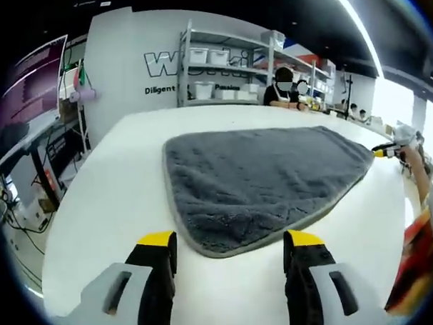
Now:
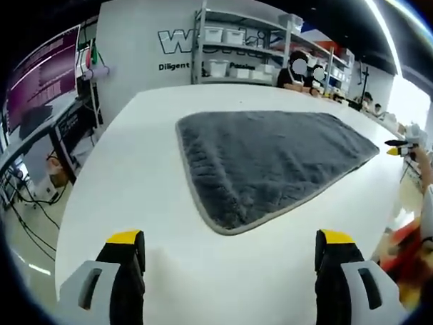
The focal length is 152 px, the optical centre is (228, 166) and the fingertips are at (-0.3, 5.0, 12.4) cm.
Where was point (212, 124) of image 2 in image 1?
[203, 145]
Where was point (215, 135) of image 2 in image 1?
[206, 157]
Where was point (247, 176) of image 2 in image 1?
[243, 198]
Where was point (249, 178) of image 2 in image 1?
[246, 200]
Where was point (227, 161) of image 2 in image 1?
[220, 183]
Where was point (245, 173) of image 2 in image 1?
[241, 195]
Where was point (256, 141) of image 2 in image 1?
[252, 160]
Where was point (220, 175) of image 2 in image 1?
[211, 199]
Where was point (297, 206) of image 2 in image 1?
[310, 222]
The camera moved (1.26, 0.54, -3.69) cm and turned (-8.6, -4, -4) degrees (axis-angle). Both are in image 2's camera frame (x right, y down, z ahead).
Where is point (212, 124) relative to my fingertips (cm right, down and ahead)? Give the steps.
Same point in image 1: (203, 145)
Lens distortion: small
With the camera's turn undone = (203, 145) rotated by (8.6, 4, 4) degrees = (216, 120)
Parallax in x = 216 - 212 = 4 px, too small to triangulate
Estimated depth ≈ 33.8 cm
Right of the camera ≈ -3.8 cm
Down from the camera ≈ -9.6 cm
Offset = (right, down, depth) - fingertips = (-3.8, -9.6, 33.8) - (-0.3, 5.0, 12.4) = (-3.5, -14.6, 21.4) cm
Between the fingers? no
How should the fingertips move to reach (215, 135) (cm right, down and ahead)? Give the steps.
Same point in image 1: (206, 157)
Lens distortion: small
With the camera's turn undone = (206, 157) rotated by (8.6, 4, 4) degrees = (218, 133)
Parallax in x = 218 - 215 = 3 px, too small to triangulate
Estimated depth ≈ 29.6 cm
Right of the camera ≈ -2.7 cm
Down from the camera ≈ -6.1 cm
Offset = (right, down, depth) - fingertips = (-2.7, -6.1, 29.6) - (-0.3, 5.0, 12.4) = (-2.4, -11.1, 17.2) cm
Between the fingers? no
